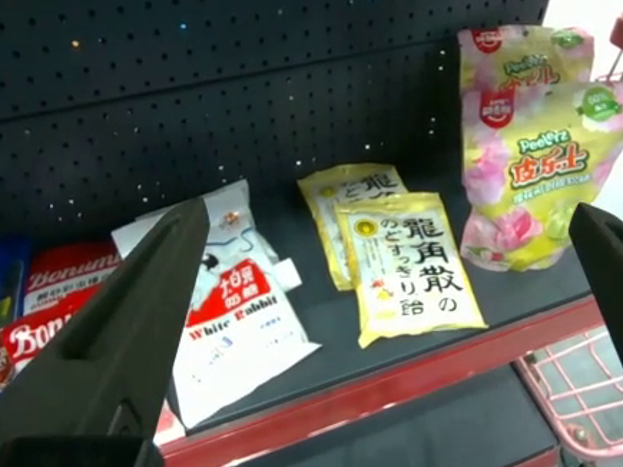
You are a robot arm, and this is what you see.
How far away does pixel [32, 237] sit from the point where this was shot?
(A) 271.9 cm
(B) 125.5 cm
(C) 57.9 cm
(C)
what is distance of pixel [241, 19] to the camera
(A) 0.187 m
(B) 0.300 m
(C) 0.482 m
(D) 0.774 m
(C)
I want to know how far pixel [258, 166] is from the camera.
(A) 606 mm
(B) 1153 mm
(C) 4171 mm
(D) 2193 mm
(A)
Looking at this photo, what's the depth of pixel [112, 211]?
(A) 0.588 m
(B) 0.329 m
(A)
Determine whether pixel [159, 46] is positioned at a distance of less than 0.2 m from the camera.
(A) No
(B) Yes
(A)
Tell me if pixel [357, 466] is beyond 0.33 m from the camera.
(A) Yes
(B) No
(A)
